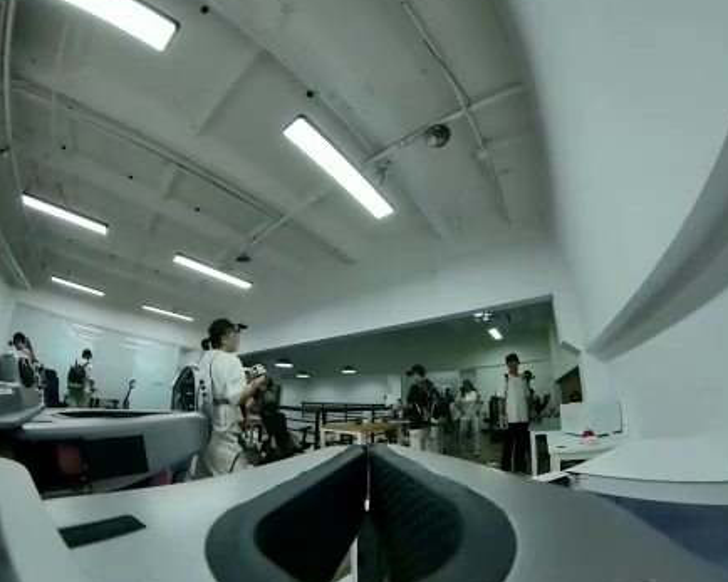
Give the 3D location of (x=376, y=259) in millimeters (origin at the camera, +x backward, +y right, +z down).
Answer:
(-3919, 192, -494)

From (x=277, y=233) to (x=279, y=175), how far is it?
1.204m

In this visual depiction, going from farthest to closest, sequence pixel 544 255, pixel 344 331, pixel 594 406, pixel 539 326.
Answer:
1. pixel 539 326
2. pixel 344 331
3. pixel 544 255
4. pixel 594 406

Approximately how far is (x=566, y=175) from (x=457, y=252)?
181.4 cm

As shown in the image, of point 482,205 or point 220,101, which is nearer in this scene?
point 220,101

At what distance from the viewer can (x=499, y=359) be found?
4.382m

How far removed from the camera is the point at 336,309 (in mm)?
4125

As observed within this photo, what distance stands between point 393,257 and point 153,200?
358.5 centimetres

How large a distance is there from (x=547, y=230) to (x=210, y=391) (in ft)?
11.788

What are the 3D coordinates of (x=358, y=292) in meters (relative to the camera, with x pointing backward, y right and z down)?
(-3.937, -0.092, 0.024)

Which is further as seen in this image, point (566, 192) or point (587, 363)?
point (587, 363)

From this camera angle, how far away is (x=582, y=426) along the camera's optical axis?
1373 mm

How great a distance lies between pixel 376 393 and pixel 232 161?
431.3 centimetres

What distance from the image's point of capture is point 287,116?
2.029 meters

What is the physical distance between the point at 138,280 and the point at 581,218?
7.357 meters

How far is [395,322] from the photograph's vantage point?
11.045 ft

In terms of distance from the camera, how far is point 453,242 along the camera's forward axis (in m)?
3.192

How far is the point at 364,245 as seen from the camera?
3800 mm

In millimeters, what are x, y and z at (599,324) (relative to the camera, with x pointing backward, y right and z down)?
(-1317, 1574, 185)

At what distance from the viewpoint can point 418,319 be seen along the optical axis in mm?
3167

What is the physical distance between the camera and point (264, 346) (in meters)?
5.109

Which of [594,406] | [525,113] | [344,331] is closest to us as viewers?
[594,406]

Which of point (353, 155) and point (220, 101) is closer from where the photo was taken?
point (220, 101)
